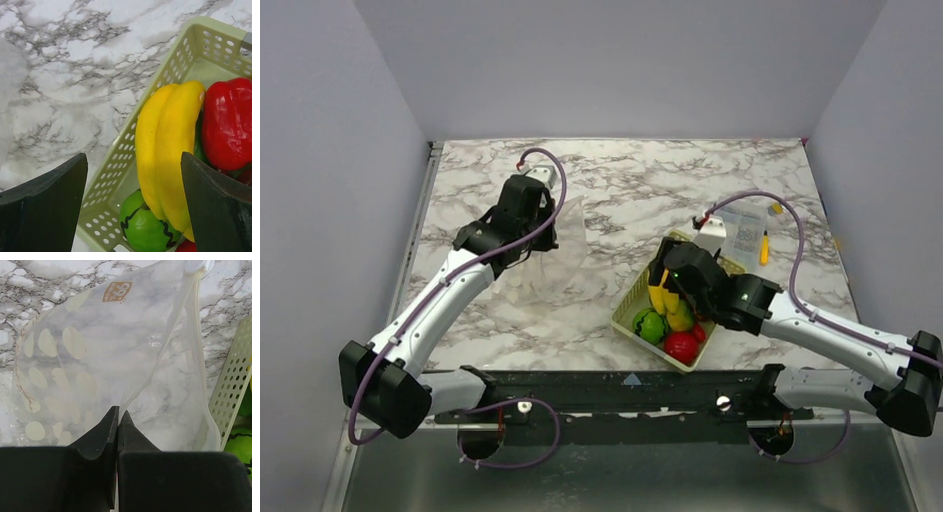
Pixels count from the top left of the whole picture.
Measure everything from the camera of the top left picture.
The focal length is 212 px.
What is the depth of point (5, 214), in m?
0.06
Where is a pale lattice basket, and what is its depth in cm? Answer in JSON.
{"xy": [124, 156], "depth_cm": 28.8}
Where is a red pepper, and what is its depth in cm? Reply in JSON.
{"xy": [234, 126], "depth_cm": 19.5}
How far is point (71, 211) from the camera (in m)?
0.11
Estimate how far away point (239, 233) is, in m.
0.06
